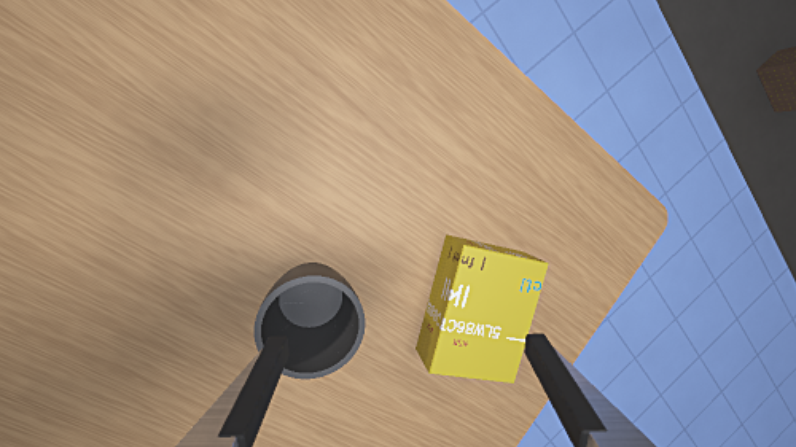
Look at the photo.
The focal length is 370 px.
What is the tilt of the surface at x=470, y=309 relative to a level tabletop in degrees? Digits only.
0
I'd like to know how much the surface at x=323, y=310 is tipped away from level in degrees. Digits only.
1
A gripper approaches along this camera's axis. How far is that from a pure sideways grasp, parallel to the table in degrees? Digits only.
73
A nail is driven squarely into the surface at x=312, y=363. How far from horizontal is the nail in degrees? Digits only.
4
